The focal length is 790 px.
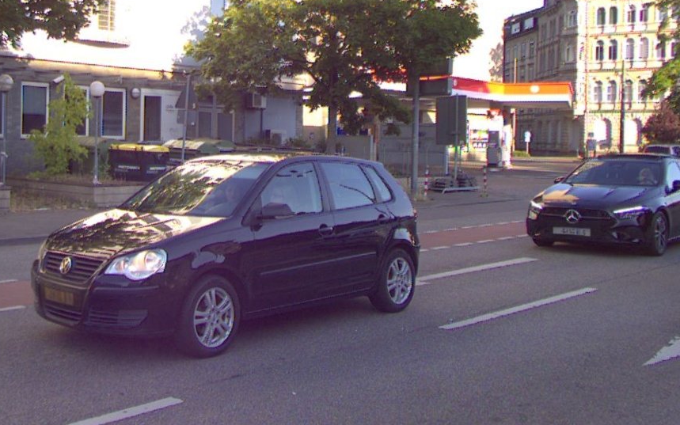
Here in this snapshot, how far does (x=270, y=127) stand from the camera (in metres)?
30.3

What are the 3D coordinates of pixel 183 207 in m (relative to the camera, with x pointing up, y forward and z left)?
(0.02, 6.06, 1.21)

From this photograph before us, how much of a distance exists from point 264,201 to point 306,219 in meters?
0.99

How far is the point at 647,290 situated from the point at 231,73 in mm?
17666

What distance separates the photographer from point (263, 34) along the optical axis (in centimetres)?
2207

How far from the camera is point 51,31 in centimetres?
1460

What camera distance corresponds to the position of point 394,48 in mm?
24566

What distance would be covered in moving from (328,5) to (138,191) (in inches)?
604

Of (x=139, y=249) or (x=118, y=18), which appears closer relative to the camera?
(x=139, y=249)

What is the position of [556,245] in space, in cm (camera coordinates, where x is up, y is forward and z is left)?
(-45, 1293, -314)

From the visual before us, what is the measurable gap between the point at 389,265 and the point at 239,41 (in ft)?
51.9

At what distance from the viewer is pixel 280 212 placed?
6.09 m

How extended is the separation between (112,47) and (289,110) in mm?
9293

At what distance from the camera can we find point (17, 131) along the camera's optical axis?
2141 cm

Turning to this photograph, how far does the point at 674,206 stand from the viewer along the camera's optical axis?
1295 centimetres

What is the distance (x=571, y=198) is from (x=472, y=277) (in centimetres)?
367

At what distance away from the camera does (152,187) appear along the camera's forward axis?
6.91 m

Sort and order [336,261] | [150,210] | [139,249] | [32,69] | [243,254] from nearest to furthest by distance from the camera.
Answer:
[139,249] < [243,254] < [150,210] < [336,261] < [32,69]

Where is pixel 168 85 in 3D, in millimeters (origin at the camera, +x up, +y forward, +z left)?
(4127, 26198, 5803)

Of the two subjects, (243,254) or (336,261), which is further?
(336,261)

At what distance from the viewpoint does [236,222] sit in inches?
234

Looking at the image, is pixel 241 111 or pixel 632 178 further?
pixel 241 111

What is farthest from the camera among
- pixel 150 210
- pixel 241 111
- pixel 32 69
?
pixel 241 111
